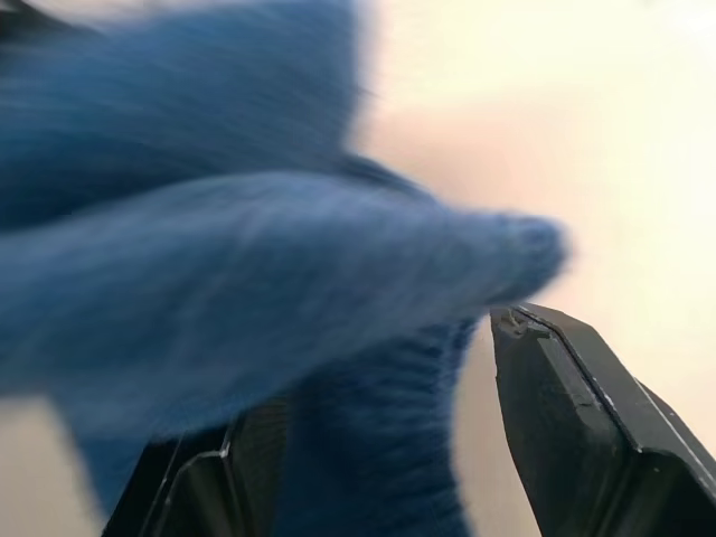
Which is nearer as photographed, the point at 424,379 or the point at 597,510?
the point at 597,510

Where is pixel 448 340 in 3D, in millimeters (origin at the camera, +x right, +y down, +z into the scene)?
(22, 17, 101)

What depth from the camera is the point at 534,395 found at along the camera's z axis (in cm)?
7.3

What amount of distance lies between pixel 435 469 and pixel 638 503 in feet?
0.112

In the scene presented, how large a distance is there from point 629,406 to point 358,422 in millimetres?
50

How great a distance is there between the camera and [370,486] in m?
0.081

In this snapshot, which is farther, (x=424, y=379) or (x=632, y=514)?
(x=424, y=379)

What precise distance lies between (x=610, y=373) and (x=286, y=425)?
57mm

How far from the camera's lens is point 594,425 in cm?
6.0

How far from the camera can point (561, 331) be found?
75 millimetres

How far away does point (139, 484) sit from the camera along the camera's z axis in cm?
5.7

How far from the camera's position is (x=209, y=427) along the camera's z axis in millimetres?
64

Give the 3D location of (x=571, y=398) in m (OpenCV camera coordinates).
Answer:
(0.031, 0.019, 0.063)

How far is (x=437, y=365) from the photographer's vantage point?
0.325 feet

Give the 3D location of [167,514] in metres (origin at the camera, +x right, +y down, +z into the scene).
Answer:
(-0.023, 0.031, 0.055)

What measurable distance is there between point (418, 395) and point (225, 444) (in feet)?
0.151

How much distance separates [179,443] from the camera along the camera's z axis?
0.204ft

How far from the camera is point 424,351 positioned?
98mm
